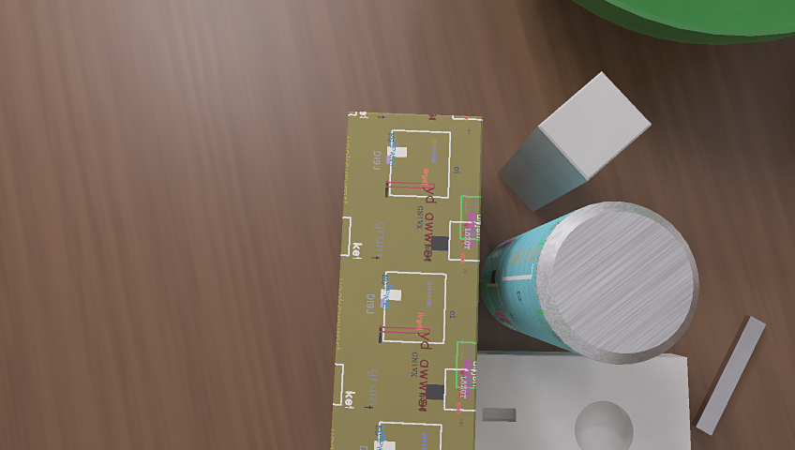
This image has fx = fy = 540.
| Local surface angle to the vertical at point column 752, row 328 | 90° |
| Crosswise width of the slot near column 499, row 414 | 7 mm |
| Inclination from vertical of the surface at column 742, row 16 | 45° |
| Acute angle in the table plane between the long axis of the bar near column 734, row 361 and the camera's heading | 33° |
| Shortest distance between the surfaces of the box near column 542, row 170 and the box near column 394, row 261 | 23 mm |
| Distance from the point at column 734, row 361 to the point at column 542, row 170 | 160 mm |
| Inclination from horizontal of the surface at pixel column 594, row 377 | 0° |
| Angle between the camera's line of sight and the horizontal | 84° |
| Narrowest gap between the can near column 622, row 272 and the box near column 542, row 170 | 14 mm |
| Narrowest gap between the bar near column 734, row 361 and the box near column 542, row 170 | 121 mm |
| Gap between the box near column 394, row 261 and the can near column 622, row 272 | 14 mm |
